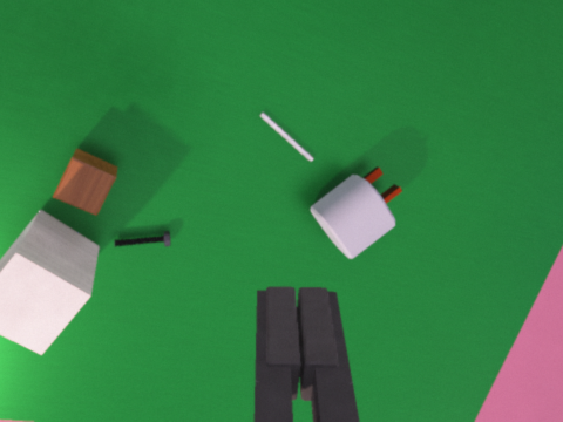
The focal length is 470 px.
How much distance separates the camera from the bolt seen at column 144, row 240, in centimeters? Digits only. 32.1
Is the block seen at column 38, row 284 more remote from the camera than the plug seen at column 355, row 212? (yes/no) no
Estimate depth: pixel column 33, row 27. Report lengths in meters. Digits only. 0.267
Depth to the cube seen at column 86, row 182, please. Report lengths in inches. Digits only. 10.9
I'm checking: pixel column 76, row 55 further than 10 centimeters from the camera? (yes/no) yes
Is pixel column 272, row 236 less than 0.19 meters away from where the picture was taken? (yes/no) no
